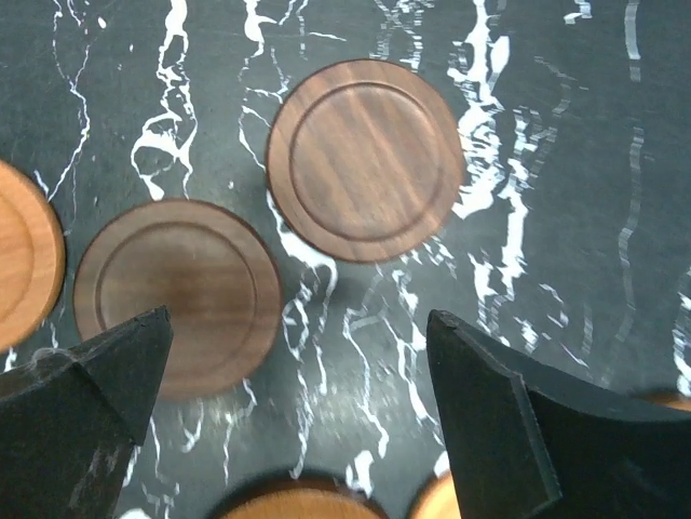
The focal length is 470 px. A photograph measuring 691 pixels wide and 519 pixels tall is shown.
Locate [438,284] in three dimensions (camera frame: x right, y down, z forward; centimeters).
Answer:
(4.4, 1.2, 22.7)

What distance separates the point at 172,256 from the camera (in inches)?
7.82

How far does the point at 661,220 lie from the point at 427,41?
0.487 ft

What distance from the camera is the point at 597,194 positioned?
0.237 meters

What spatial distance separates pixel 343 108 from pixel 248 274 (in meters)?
0.084

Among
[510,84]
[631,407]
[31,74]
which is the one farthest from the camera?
[510,84]

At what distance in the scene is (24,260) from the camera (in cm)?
18.8

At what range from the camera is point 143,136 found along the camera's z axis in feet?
0.651

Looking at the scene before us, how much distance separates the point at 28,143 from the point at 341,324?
158mm

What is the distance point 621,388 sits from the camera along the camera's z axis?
249 mm

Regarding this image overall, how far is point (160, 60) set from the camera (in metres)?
0.197

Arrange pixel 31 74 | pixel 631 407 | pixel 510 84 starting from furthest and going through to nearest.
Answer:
pixel 510 84
pixel 31 74
pixel 631 407

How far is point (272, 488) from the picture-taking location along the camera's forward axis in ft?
0.726

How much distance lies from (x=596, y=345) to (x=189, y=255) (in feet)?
0.674

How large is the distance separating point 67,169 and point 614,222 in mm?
258

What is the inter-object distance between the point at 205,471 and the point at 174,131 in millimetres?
157

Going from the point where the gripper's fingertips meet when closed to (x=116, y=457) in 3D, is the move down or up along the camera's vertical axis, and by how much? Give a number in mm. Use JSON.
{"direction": "down", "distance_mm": 28}

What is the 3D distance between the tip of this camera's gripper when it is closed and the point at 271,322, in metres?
0.062

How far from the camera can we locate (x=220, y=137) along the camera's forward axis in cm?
20.4

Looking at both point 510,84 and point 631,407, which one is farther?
point 510,84

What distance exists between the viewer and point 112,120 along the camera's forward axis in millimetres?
196

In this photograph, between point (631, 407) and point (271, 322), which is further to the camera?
point (271, 322)

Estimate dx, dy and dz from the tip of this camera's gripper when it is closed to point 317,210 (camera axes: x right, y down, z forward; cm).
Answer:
(0.4, -4.1, 6.3)

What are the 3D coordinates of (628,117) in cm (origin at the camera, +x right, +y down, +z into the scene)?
(13.9, -6.9, 23.6)

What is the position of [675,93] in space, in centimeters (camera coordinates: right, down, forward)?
(16.3, -8.2, 23.9)

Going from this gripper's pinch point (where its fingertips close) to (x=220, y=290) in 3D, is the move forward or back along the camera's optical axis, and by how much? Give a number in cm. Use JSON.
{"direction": "forward", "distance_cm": 5.5}
